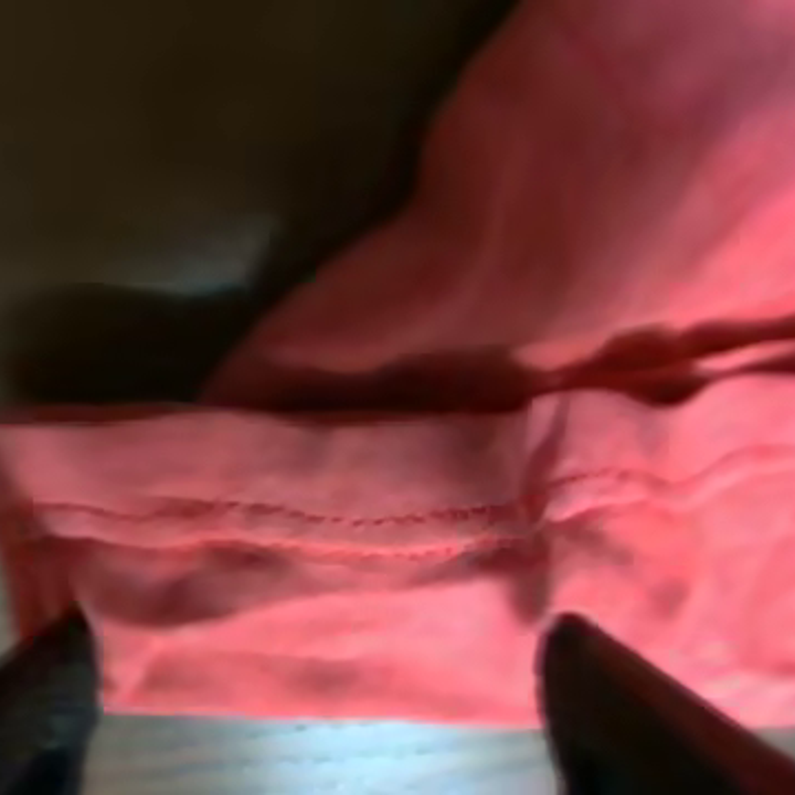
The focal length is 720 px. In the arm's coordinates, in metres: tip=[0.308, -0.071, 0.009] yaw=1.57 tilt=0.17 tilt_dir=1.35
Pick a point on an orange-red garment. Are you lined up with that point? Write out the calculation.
Orange-red garment: pixel (628, 400)
Where the gripper would land: (310, 639)
Gap right in the picture ≈ 0.044 m
Gap up in the picture ≈ 0.030 m
Picture right, in the arm's axes = (cos(yaw), sin(yaw)) = (cos(1.57), sin(1.57)) = (0.001, 1.000)
Picture up, in the arm's axes = (-sin(yaw), cos(yaw)) = (-1.000, 0.001)
Move = gap right * picture right + gap up * picture up = 0.044 * (0.001, 1.000) + 0.030 * (-1.000, 0.001) = (-0.030, 0.044) m
Target = tip + move = (0.308, -0.071) + (-0.030, 0.044) = (0.278, -0.027) m
Distance to move = sqrt((-0.030)^2 + 0.044^2) = 0.053 m
Lined up (within 0.02 m)? 0.053 >= 0.02, so no
